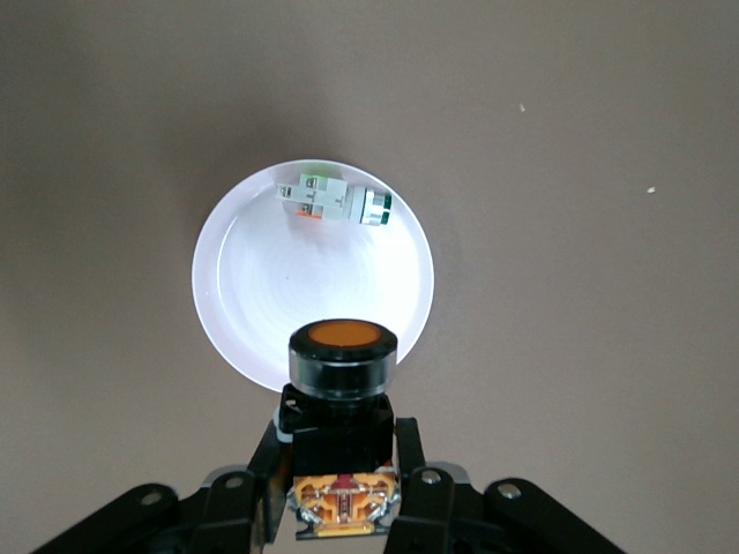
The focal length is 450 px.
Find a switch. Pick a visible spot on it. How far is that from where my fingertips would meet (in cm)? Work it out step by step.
Where the fingertips would meet: pixel (342, 441), depth: about 16.4 cm
Switch: pixel (341, 387), depth: about 13.0 cm
Forward = object depth - fingertip depth = 13.0 - 16.4 = -3.4 cm
Right of the fingertips: about 0.2 cm
Down from the fingertips: about -2.8 cm
Straight-line distance = sqrt(forward^2 + right^2 + down^2) = sqrt((-3.4)^2 + 0.2^2 + (-2.8)^2) = 4.4 cm
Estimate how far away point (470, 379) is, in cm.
38.1
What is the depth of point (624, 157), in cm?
35.9
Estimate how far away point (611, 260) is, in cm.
37.2
